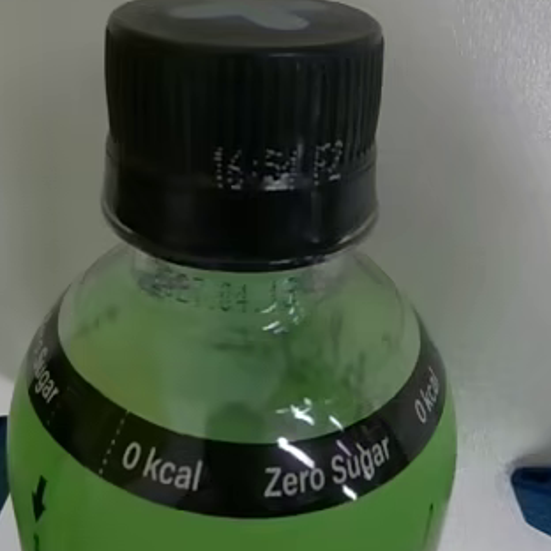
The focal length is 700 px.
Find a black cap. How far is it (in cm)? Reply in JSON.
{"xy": [255, 131], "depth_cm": 6.5}
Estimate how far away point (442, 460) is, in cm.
8.5
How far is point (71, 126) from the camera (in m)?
0.122
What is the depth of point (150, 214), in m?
0.071
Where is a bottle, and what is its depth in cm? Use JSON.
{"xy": [232, 484], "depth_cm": 7.1}
